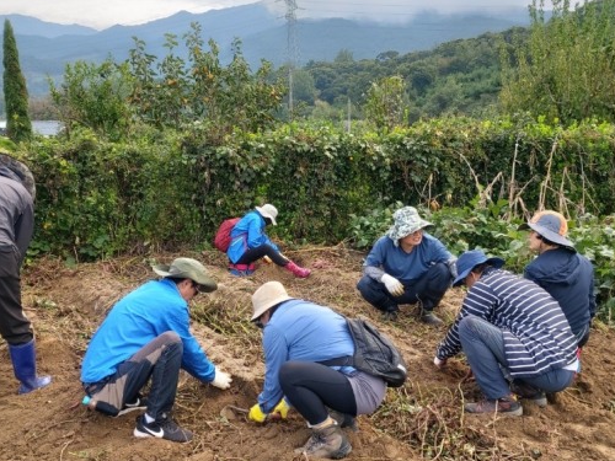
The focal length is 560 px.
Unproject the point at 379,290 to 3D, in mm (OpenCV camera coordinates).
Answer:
(699, 588, 5430)

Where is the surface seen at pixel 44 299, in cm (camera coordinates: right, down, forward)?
(-284, 74, 593)

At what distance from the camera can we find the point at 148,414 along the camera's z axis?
330 cm

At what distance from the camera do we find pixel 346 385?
3.08 m

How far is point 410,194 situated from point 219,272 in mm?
3469

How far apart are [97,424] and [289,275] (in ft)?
11.7

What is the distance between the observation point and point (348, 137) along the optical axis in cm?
815

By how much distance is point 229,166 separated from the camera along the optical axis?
742cm

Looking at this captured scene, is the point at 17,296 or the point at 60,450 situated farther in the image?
the point at 17,296

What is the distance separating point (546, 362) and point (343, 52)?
8101 centimetres

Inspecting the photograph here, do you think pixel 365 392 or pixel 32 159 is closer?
pixel 365 392

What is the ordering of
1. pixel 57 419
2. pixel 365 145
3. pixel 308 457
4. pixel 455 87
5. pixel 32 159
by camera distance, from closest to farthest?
pixel 308 457 < pixel 57 419 < pixel 32 159 < pixel 365 145 < pixel 455 87

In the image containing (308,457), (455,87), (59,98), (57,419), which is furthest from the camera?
(455,87)

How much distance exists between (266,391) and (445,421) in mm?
1183

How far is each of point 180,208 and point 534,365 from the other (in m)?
5.21

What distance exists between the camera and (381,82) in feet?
56.6

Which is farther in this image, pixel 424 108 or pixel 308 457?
pixel 424 108

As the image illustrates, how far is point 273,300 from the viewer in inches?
128

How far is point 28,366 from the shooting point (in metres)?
3.94

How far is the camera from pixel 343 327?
3.24 m

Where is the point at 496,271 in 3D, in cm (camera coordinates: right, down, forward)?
(130, 28, 386)

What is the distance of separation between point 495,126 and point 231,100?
21.1ft

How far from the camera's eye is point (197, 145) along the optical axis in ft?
24.0
